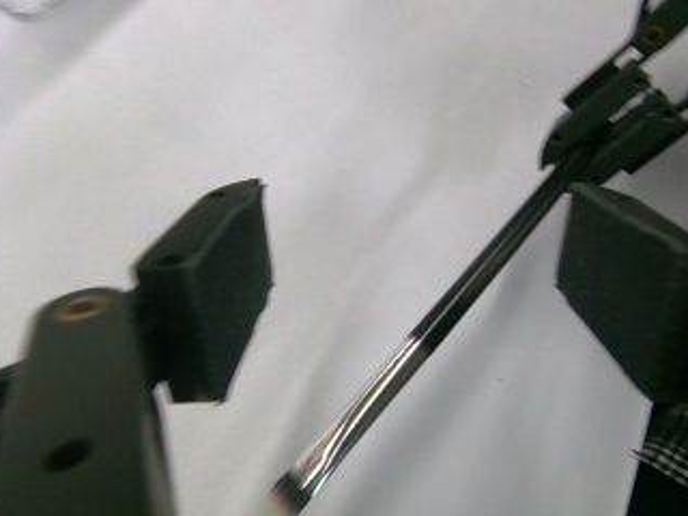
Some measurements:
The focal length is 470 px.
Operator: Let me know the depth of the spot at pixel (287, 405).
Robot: 17.1 cm
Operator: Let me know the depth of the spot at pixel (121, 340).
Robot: 7.3 cm
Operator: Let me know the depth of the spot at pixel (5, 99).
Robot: 20.6 cm
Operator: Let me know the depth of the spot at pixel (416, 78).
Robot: 23.1 cm
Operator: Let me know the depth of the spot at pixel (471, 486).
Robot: 16.5 cm
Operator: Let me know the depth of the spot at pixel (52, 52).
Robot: 21.7 cm
